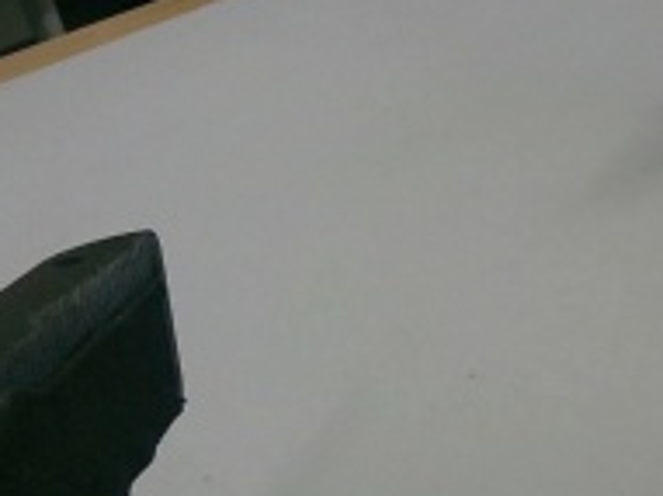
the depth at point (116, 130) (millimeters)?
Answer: 389 millimeters
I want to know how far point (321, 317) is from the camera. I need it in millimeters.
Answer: 249 millimeters
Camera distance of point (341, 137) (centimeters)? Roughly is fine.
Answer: 35 centimeters
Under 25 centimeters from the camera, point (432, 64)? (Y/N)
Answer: N
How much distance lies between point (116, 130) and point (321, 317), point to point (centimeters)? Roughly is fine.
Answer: 19 centimeters
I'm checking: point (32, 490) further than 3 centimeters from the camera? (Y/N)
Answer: Y
